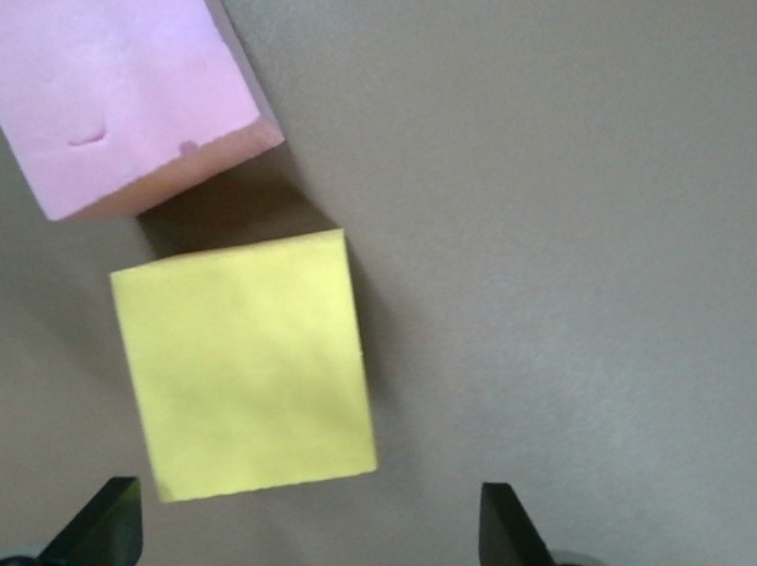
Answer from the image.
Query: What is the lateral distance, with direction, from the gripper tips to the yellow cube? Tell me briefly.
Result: 1.4 cm to the left, roughly.
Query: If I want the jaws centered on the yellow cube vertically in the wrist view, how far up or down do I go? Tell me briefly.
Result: Go 4.6 cm up.
